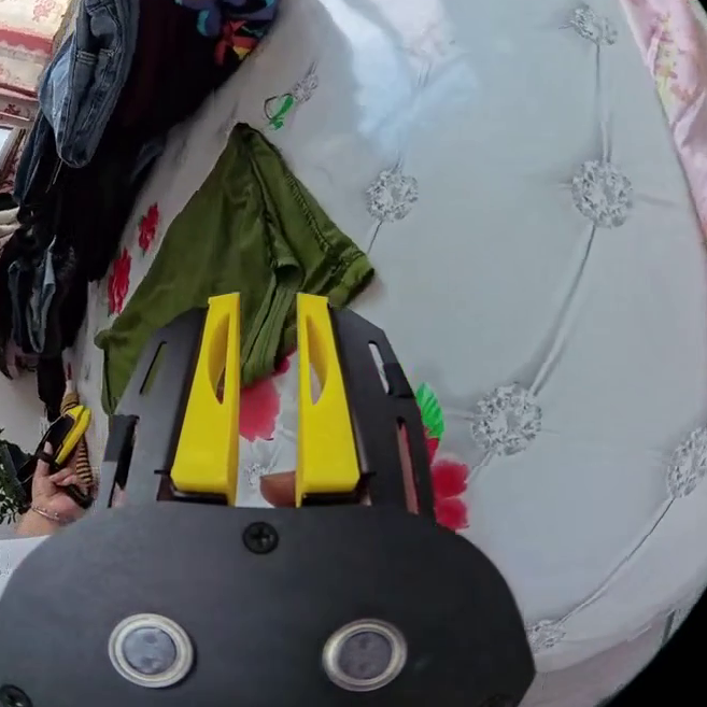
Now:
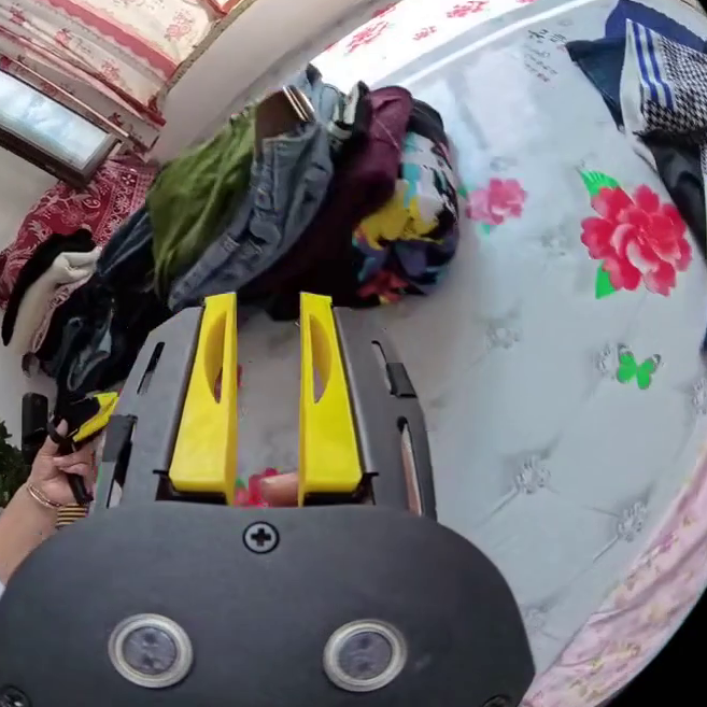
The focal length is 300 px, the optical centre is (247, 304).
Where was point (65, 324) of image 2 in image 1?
[7, 277]
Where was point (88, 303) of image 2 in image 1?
[20, 243]
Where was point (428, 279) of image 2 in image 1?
[258, 2]
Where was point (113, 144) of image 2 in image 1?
[18, 135]
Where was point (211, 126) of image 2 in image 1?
hidden
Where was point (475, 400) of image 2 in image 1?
[335, 41]
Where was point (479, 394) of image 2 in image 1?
[336, 36]
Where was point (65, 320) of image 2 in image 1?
[5, 272]
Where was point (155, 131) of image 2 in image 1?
hidden
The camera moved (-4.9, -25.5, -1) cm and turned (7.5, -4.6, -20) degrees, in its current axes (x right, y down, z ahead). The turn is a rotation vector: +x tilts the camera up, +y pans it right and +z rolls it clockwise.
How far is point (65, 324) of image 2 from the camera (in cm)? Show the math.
Same point in image 1: (7, 277)
Lens distortion: too large to triangulate
Estimated depth ≈ 75.7 cm
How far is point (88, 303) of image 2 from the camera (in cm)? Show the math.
Same point in image 1: (20, 243)
Lens distortion: too large to triangulate
Estimated depth ≈ 75.5 cm
